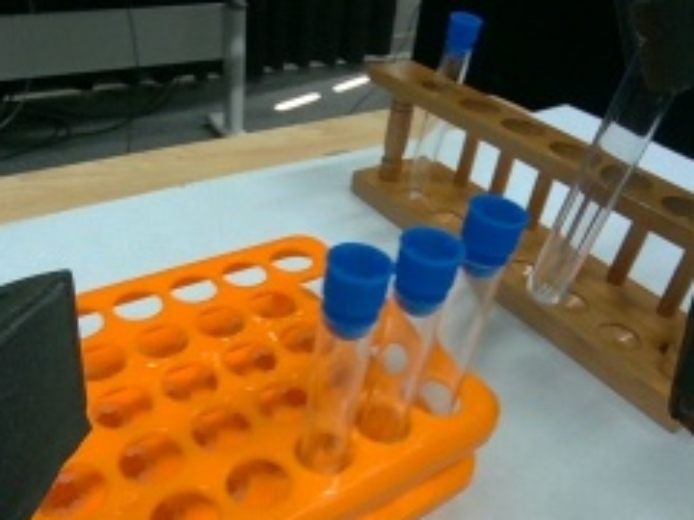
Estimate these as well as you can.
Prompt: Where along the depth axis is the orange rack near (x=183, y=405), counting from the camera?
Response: 193 millimeters

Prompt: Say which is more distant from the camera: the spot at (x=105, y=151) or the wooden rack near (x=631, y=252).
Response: the spot at (x=105, y=151)

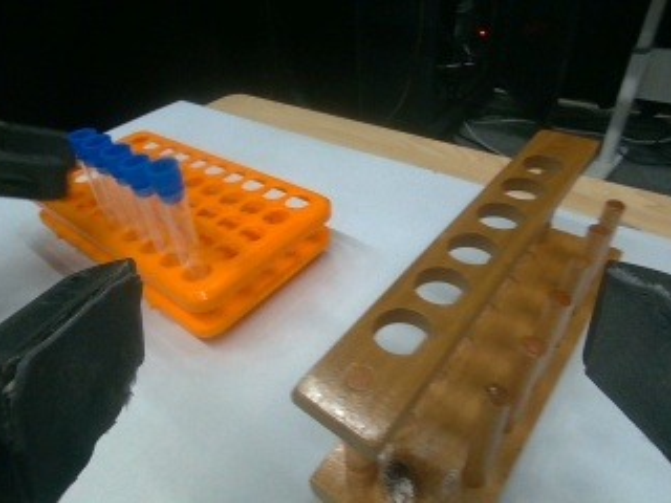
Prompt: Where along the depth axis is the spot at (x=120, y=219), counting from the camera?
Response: 297 millimeters

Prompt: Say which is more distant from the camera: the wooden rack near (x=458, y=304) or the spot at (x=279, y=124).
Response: the spot at (x=279, y=124)

